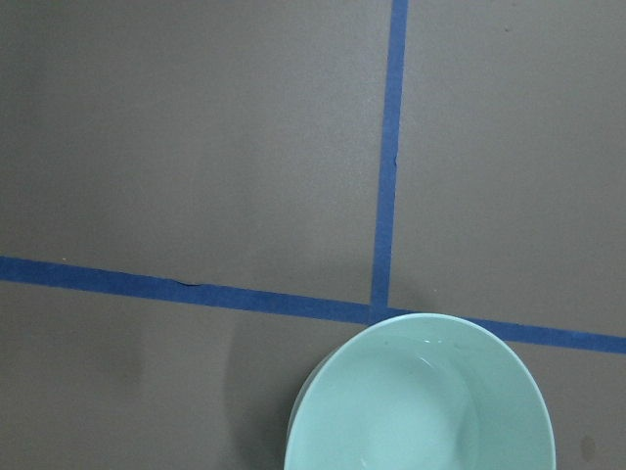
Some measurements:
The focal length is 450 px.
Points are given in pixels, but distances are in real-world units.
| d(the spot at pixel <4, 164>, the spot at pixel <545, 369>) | 0.288 m |
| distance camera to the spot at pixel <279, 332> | 0.216 m |
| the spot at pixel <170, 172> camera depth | 0.214 m |
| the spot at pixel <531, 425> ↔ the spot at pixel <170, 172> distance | 0.199 m |
